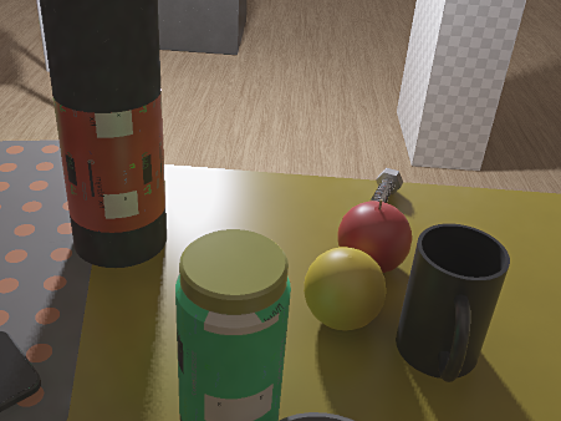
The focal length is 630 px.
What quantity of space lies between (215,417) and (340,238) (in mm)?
225

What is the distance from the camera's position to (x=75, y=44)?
17.63 inches

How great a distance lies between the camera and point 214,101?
2345 millimetres

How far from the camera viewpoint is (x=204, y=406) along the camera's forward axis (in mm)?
391

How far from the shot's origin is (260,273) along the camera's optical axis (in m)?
0.357

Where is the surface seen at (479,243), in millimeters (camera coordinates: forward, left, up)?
(483, -152, -25)

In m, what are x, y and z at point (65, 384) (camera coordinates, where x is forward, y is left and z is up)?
(0.460, 0.157, -0.126)

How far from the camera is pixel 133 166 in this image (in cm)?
51.5

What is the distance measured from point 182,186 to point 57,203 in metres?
0.131

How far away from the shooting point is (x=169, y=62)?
263.1 centimetres

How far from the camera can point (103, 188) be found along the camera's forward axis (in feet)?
1.699

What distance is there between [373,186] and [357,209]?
0.496ft

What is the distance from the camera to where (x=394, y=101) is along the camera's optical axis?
244.7 cm

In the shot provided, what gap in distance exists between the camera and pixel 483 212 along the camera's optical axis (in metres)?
0.681

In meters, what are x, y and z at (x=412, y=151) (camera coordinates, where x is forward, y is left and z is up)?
(2.034, -0.429, 0.193)
